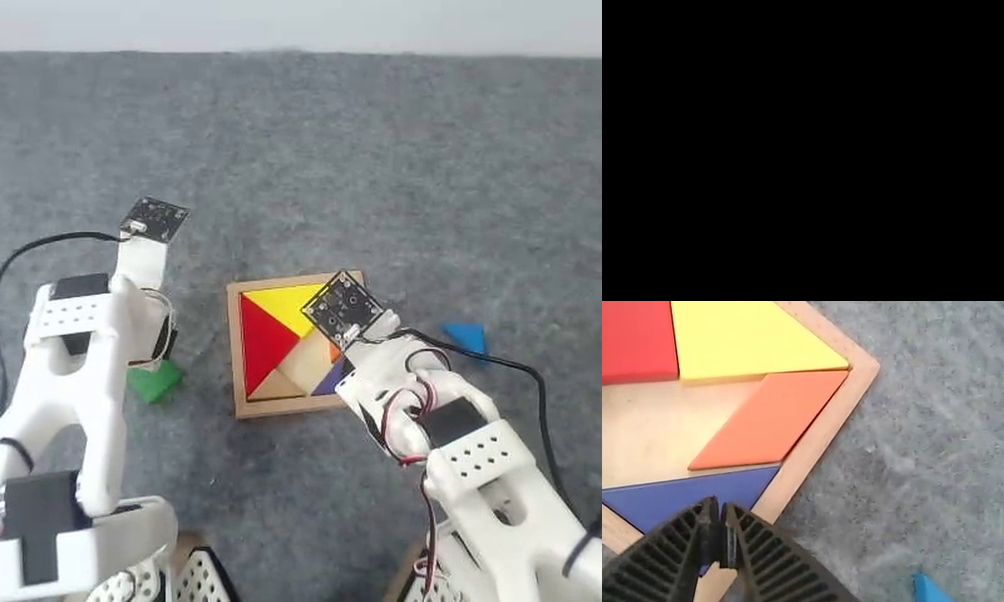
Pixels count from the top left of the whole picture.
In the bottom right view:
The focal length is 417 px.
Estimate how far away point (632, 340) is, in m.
0.154
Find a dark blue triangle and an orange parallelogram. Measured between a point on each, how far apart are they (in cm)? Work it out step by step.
Dark blue triangle: pixel (683, 492), depth ≈ 15.2 cm
Orange parallelogram: pixel (771, 418), depth ≈ 16.1 cm
Offset in the image plane ≈ 4.3 cm
Depth offset = 16.1 − 15.2 = 0.9 cm
Straight-line distance = √(offset in the image plane² + depth offset²) = √(4.3² + 0.9²) = 4.4 cm
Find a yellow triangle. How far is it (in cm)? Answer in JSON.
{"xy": [729, 320], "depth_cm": 16.4}
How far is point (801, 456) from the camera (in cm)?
16.2
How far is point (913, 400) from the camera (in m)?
0.188
